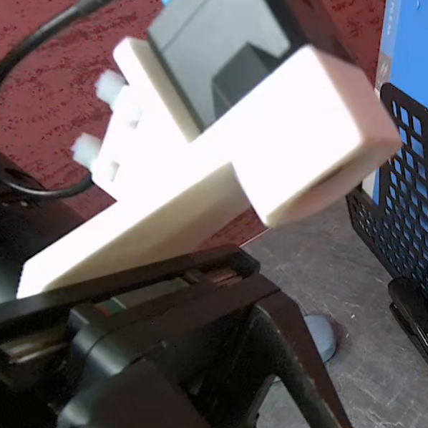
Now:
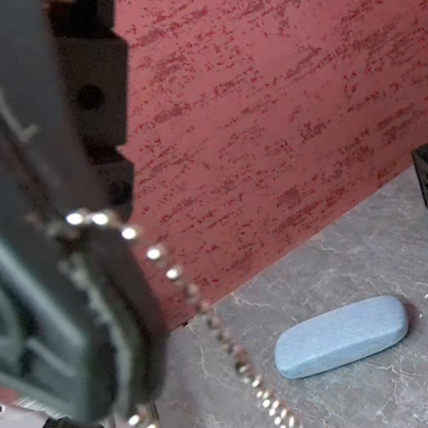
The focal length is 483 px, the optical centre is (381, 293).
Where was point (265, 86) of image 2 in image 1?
hidden
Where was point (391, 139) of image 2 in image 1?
hidden
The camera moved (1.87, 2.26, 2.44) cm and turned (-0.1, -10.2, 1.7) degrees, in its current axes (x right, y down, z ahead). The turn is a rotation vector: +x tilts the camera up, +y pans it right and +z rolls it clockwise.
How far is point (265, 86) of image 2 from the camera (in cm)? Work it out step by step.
Same point in image 1: hidden, so can't triangulate
Estimated depth ~ 67.0 cm
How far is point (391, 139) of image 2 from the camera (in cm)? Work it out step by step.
Same point in image 1: hidden, so can't triangulate
Estimated depth ~ 82.4 cm
